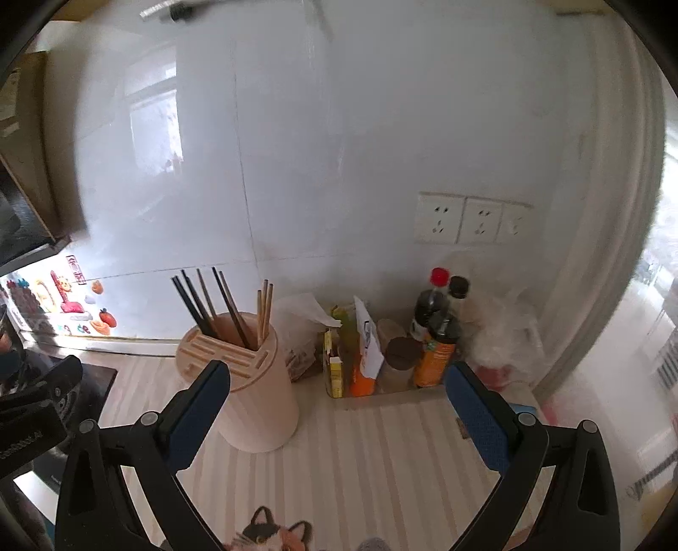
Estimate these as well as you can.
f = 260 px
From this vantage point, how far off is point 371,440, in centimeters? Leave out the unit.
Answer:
37.9
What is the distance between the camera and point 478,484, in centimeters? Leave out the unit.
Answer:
29.1
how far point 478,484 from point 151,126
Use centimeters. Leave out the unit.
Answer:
73.1
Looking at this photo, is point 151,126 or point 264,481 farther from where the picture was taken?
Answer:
point 264,481
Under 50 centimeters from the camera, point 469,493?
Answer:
Yes.
